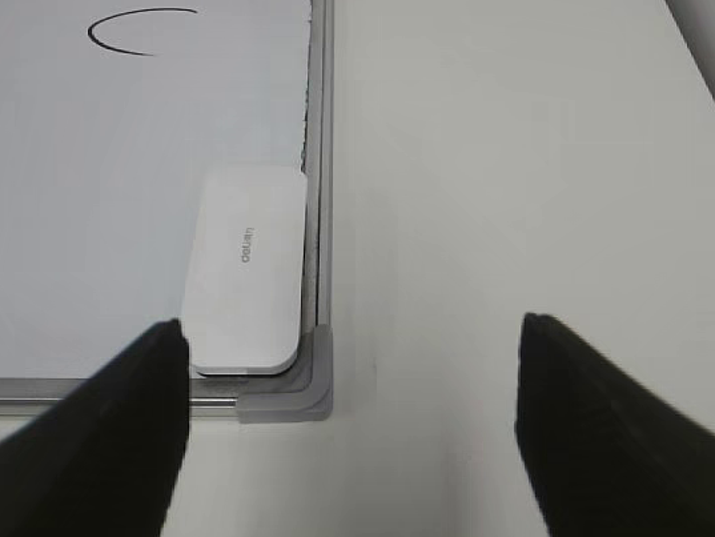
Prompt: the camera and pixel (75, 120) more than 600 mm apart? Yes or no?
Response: no

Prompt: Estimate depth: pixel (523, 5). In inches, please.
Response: 21.0 in

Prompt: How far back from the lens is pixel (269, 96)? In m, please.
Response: 0.456 m

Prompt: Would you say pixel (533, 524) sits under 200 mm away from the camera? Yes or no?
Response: no

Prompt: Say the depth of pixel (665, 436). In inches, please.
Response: 3.2 in

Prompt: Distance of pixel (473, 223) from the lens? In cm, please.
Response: 40.9 cm

